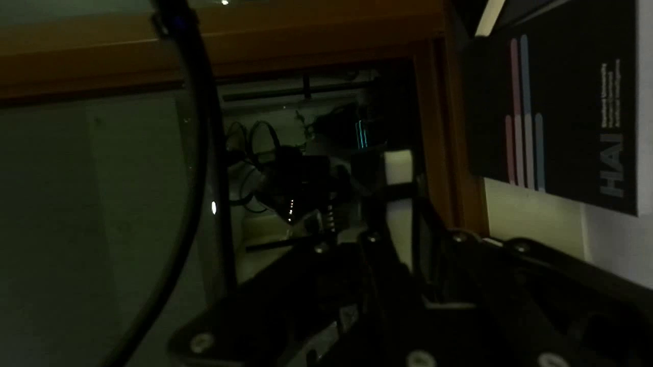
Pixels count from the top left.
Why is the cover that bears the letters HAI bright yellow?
The cover bearing the letters HAI is not yellow; it is black.
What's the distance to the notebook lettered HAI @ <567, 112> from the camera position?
255 millimeters
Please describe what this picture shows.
The picture shows a dimly lit, sideways view past dark mechanical parts and a black cable, with a brown frame around a recess of tangled cables and small lights, and a black item lettered HAI at the right.
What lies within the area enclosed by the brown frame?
Dark equipment with looping cables and small lights is inside the brown frame.
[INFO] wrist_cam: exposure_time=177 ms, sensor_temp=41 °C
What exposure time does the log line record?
The log line records an exposure time of 177 ms.
